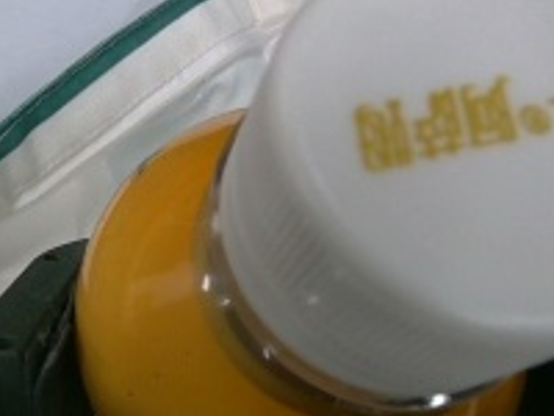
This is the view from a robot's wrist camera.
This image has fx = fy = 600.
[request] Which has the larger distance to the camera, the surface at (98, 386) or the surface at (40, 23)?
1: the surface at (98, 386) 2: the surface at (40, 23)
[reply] 2
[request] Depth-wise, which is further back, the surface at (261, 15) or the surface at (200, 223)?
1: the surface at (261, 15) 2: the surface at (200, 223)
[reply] 1
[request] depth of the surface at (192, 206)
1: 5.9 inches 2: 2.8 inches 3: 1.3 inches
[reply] 2
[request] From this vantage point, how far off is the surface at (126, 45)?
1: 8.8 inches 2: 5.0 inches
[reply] 1
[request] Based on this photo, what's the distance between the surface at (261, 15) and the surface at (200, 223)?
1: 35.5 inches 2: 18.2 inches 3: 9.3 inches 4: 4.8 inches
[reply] 3
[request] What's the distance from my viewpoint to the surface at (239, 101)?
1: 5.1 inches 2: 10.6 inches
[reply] 2
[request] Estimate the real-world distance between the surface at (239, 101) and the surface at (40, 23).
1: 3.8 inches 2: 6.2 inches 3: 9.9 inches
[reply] 2
